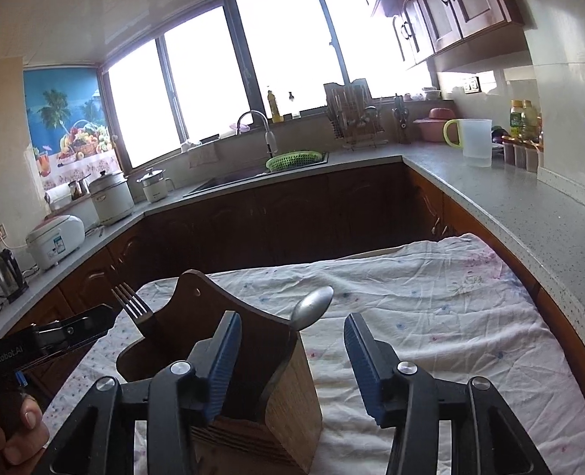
> Camera distance of the point at (102, 342)?
Roughly 37.8 cm.
> Camera distance of the point at (457, 63)?
Roughly 104.5 cm.
> Camera distance of the point at (428, 102)?
Roughly 132.7 cm.
> Camera distance of the point at (402, 164)?
Roughly 101.3 cm.
> Camera distance of the point at (408, 304)?
Roughly 31.0 cm.
> Camera distance of the point at (286, 140)?
Roughly 168.2 cm.
> How far into the scene is the point at (234, 41), counting from the camera?
Roughly 167.0 cm.
